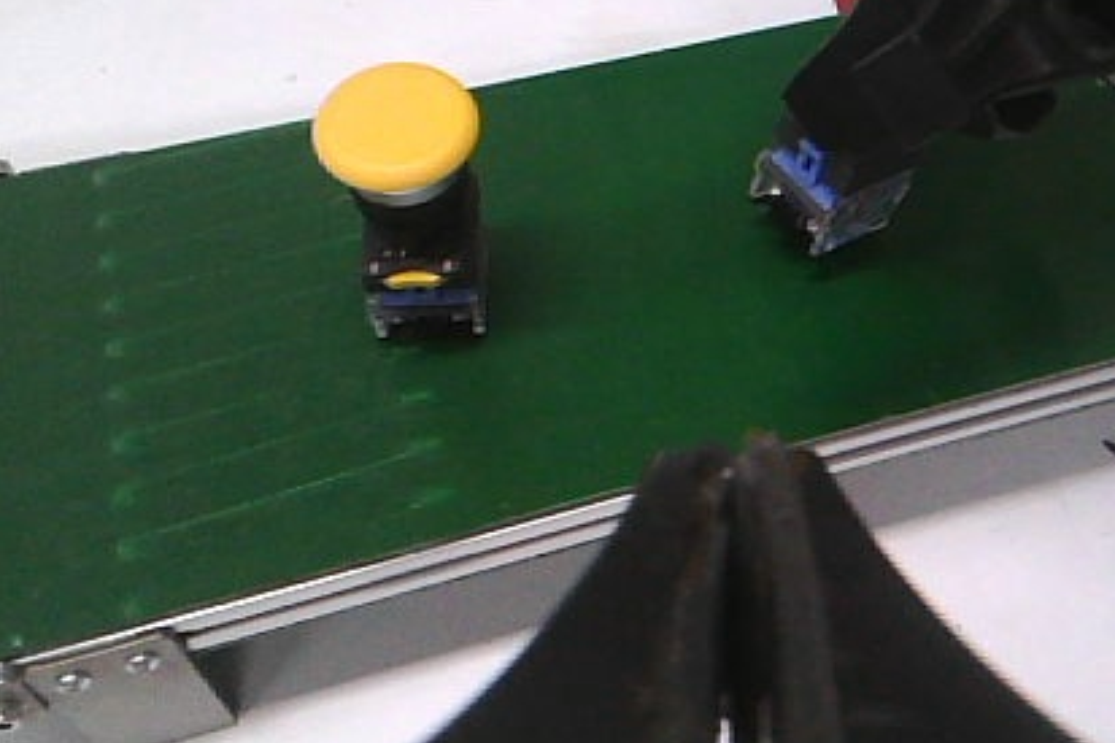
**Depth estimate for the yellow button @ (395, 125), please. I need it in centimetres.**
29.2

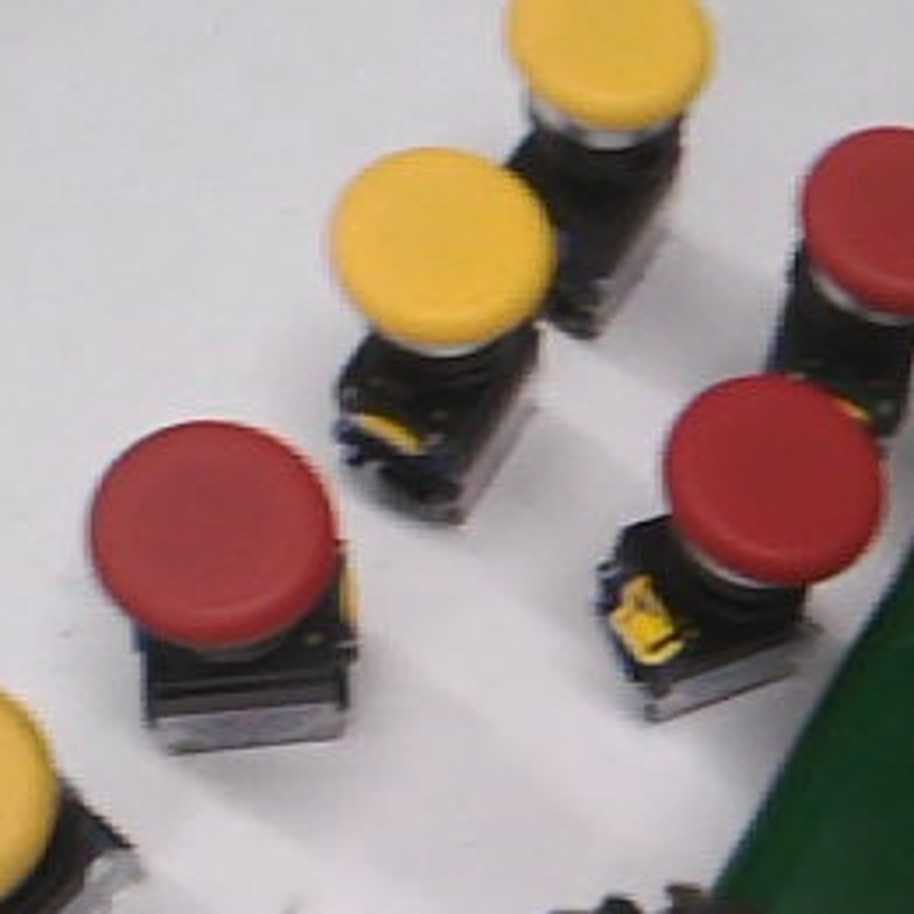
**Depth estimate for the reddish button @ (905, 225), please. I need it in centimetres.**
30.5

